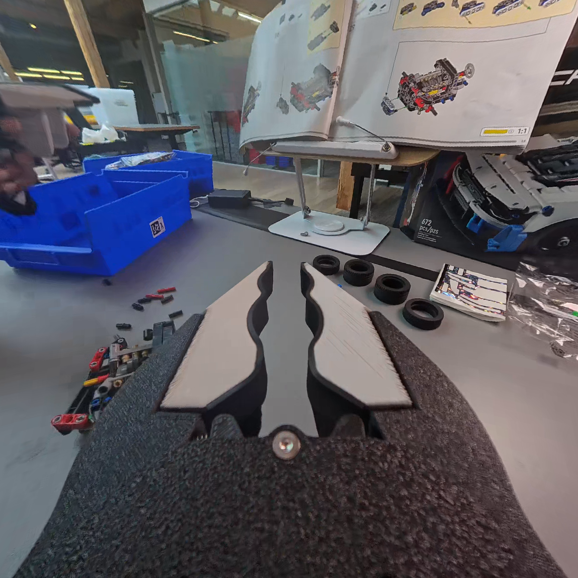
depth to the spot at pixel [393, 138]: 34.1 centimetres
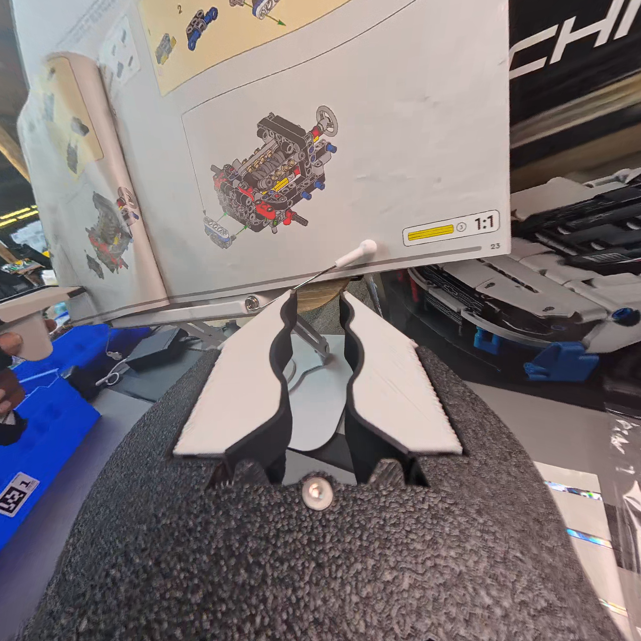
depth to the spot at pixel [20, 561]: 28.7 centimetres
